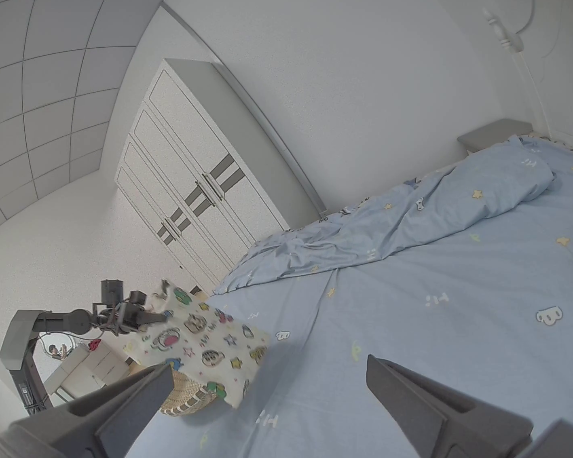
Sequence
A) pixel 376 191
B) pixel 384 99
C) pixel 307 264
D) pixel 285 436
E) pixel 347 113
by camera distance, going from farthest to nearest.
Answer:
pixel 376 191, pixel 347 113, pixel 384 99, pixel 307 264, pixel 285 436

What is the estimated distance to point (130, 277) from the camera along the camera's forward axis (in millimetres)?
2825

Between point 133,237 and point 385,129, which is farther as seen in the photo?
point 133,237

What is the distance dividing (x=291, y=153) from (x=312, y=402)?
1685mm

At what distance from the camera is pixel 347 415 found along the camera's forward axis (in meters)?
0.27

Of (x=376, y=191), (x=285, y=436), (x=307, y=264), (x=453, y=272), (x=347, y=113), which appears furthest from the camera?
(x=376, y=191)

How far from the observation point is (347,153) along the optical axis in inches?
61.35

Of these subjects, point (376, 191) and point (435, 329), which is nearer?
point (435, 329)

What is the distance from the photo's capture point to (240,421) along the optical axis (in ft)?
1.11

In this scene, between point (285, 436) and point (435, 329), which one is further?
point (435, 329)

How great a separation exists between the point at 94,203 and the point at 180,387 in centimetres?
380.5

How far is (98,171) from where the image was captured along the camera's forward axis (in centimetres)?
291.3

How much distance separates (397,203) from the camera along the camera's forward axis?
754 mm

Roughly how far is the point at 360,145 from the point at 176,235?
187.5 centimetres

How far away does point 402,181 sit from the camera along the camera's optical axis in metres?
1.48

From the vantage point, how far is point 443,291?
0.39m

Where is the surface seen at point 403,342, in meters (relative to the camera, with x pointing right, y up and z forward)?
(0.232, -0.209, 0.342)

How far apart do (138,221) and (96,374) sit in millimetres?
2542

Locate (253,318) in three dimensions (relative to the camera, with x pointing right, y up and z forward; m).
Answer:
(-0.122, -0.335, 0.735)

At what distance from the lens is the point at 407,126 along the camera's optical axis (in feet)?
4.25

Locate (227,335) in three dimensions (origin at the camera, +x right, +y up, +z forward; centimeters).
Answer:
(-13.1, -23.8, 41.9)

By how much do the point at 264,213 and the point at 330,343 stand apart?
1119 mm

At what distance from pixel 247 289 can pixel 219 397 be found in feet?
2.00
